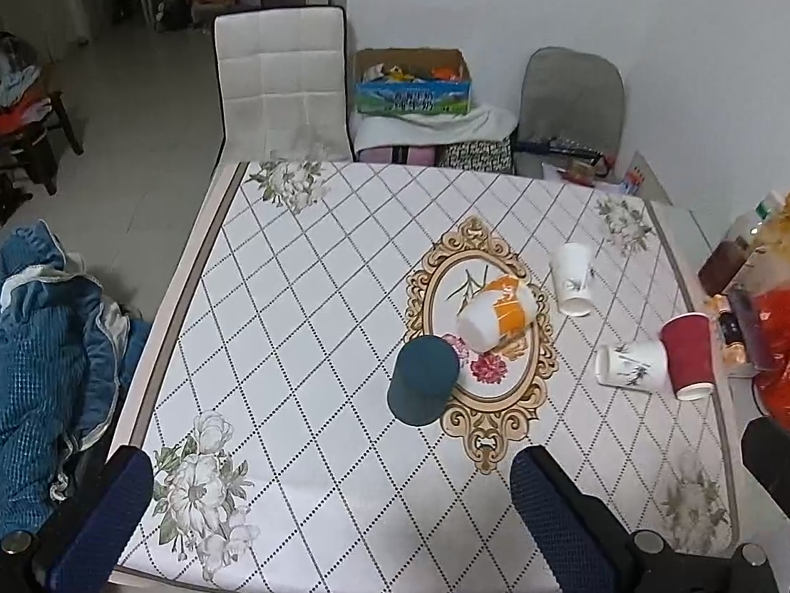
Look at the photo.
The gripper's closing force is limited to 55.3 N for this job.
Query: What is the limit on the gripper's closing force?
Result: 55.3 N
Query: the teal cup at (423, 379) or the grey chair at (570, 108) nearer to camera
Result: The teal cup
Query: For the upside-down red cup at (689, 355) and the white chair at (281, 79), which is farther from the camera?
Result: The white chair
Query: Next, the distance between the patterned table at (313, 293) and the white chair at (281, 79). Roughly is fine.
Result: About 0.92 m
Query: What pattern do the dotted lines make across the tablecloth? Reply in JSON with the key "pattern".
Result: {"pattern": "diamond lattice"}
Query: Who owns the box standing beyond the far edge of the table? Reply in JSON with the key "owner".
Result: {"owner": "can't tell from the photo"}
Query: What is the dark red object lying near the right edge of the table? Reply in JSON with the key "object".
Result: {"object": "cup"}
